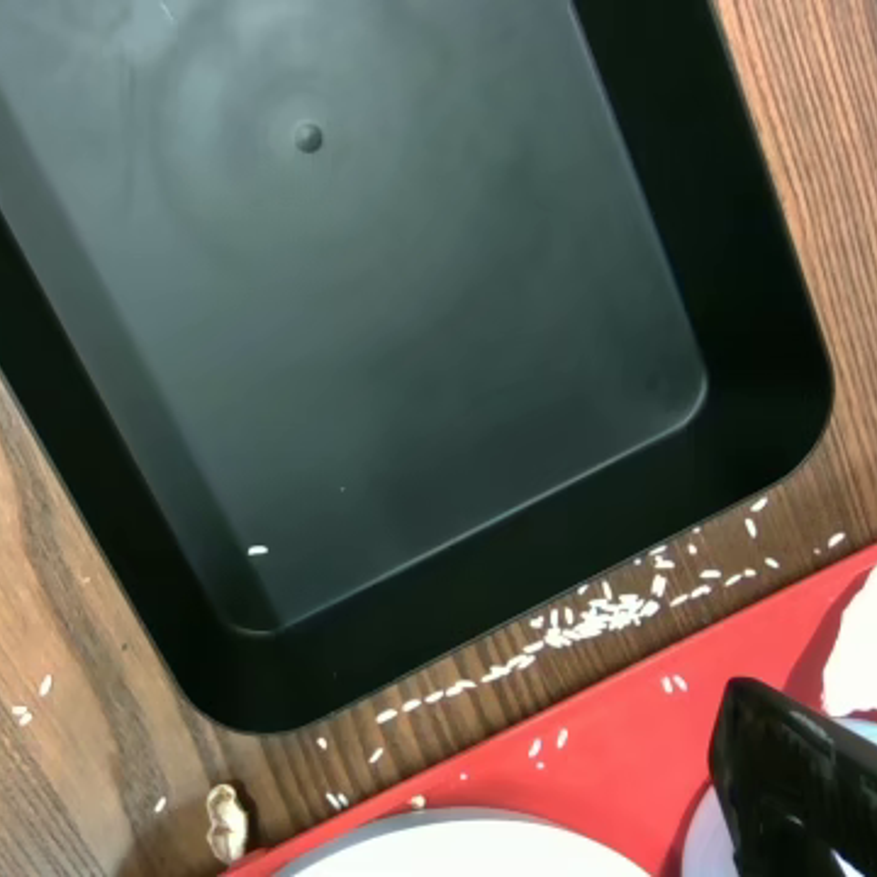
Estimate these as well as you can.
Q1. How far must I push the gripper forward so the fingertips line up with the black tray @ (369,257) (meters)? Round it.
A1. 0.15

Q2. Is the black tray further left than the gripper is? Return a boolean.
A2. False

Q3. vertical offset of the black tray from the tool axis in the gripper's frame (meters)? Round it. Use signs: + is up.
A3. 0.02

